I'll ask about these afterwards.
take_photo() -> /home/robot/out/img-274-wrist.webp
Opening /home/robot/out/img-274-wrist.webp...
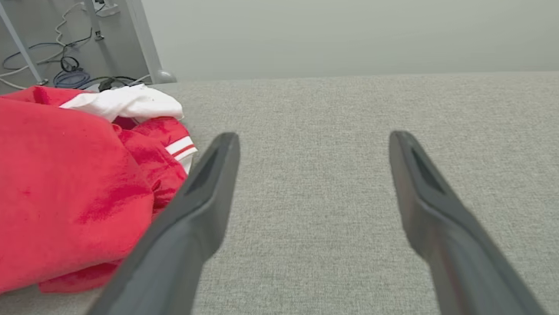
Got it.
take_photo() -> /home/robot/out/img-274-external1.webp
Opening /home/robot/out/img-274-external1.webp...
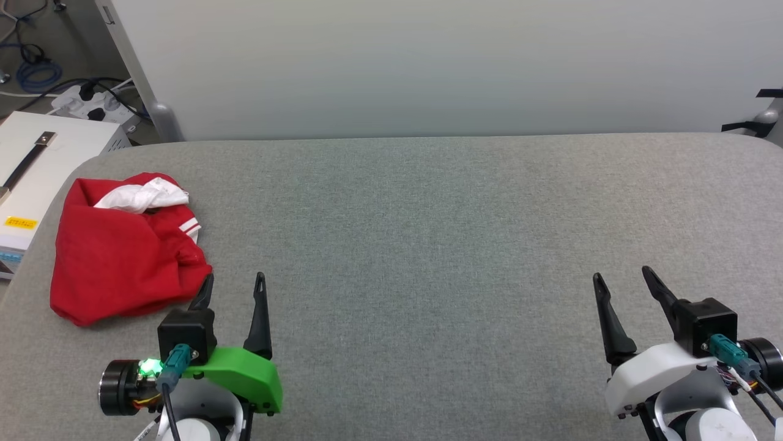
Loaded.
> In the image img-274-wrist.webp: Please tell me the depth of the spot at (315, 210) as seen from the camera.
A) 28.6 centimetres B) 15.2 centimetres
A
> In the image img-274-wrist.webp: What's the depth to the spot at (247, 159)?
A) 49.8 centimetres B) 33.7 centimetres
B
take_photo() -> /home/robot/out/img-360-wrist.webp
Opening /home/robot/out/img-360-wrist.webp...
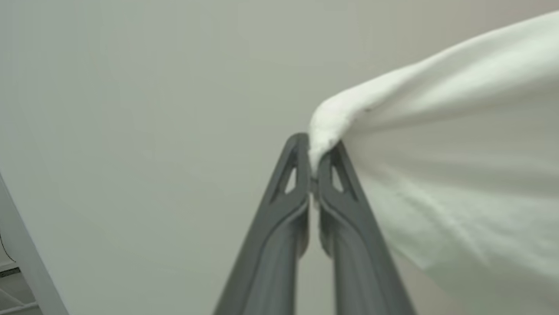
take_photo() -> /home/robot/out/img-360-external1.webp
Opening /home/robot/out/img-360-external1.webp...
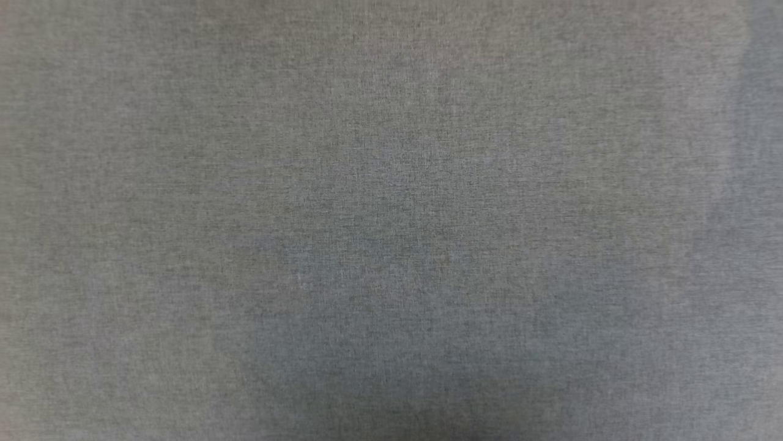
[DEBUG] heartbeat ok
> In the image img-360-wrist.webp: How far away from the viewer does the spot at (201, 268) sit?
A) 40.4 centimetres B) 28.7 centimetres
A
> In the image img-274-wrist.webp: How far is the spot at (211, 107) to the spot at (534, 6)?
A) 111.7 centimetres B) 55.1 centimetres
B
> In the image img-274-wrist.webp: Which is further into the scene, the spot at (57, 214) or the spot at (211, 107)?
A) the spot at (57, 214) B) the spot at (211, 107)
B
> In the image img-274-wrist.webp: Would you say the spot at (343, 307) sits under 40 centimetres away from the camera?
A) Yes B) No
A
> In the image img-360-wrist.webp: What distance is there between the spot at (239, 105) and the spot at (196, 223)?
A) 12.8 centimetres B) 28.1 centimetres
A
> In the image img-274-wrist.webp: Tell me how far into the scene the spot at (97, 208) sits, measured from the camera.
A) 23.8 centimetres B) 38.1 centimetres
A
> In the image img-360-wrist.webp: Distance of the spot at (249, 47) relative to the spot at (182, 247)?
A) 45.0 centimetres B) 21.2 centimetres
B
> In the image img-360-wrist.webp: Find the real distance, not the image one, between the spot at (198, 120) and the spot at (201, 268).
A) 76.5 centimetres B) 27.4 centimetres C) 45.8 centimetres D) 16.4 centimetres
D
